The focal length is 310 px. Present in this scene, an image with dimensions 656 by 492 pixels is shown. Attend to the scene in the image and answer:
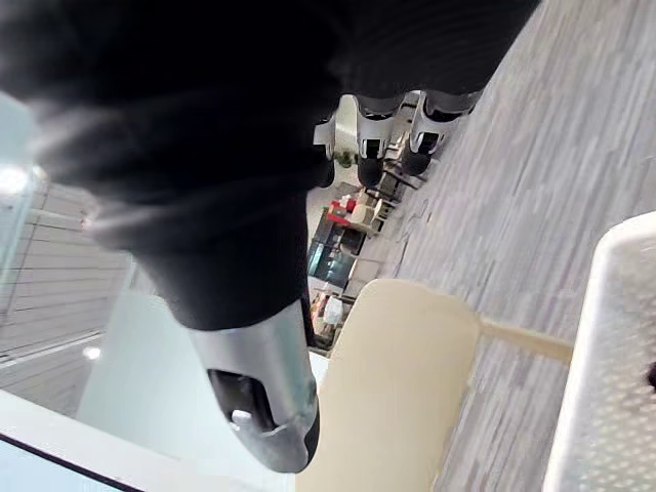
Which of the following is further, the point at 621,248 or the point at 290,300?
the point at 621,248

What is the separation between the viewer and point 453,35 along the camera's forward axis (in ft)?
0.199

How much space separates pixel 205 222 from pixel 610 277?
32.9cm

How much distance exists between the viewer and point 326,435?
0.434 meters

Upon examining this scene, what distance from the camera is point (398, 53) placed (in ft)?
0.208

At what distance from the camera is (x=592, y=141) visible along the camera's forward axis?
1.121 meters

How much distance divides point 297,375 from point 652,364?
0.316 metres

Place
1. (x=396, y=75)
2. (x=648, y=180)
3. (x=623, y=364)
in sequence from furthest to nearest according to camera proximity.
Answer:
(x=648, y=180), (x=623, y=364), (x=396, y=75)

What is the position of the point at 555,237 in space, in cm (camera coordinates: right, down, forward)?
(87.9, -7.6, 115.3)

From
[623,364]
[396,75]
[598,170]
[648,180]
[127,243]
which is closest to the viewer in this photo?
[127,243]

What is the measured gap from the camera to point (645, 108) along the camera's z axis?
91.8 cm

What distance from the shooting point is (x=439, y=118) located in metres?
0.136

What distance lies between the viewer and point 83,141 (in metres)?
0.039

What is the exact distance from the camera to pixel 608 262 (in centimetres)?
25.3

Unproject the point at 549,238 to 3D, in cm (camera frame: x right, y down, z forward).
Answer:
(87.9, -7.4, 118.0)

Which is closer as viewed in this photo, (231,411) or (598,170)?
(231,411)

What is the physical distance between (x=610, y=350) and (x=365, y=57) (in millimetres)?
305

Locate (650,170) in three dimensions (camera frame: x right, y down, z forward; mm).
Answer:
(916, -241, 837)

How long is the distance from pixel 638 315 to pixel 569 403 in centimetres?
8.9

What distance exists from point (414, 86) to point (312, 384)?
0.077 metres

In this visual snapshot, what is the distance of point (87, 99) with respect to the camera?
0.037 m

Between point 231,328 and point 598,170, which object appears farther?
point 598,170
